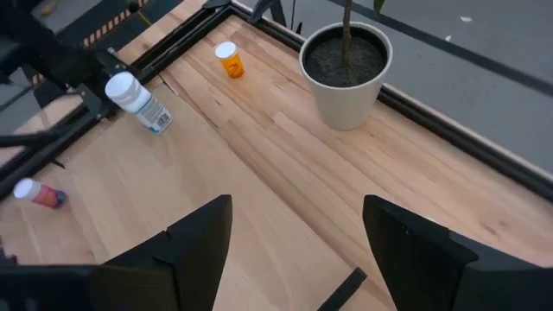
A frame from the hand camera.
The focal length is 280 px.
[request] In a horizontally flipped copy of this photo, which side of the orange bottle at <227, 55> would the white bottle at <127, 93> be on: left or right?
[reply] right
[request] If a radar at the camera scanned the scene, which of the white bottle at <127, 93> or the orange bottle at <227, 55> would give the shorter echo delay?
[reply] the white bottle
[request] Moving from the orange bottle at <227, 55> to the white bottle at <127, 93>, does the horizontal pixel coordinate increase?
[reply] no
